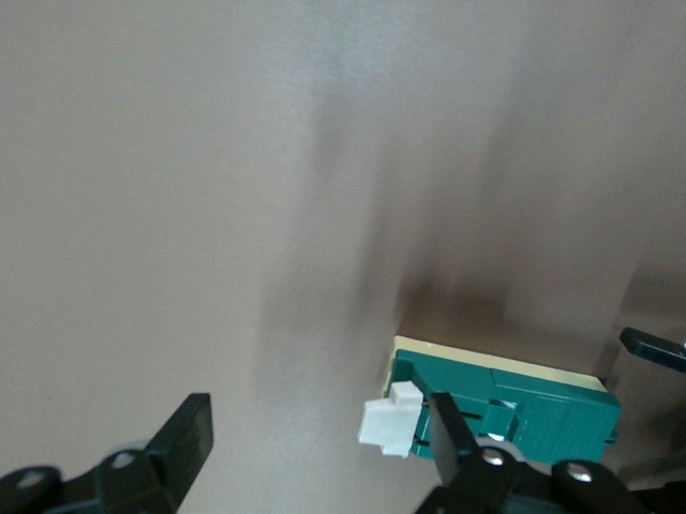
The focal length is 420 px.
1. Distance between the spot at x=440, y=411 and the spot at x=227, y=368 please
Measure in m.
0.16
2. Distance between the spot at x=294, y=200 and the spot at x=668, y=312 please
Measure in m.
0.21
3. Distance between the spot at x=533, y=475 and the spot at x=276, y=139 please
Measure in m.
0.18
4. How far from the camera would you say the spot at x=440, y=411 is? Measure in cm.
14
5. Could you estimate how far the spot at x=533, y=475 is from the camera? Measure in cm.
11
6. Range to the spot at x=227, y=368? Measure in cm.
26
